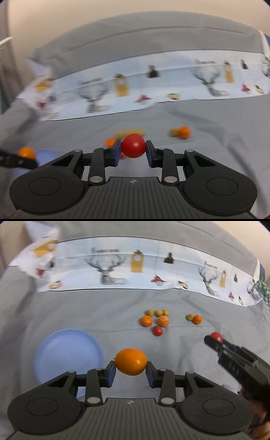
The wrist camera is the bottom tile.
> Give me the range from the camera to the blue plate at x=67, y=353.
31.1 cm.
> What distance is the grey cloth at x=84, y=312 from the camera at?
40.5 cm.
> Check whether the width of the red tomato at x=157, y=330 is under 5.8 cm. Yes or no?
Yes.
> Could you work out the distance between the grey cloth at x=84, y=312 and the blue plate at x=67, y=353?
16.1 cm.
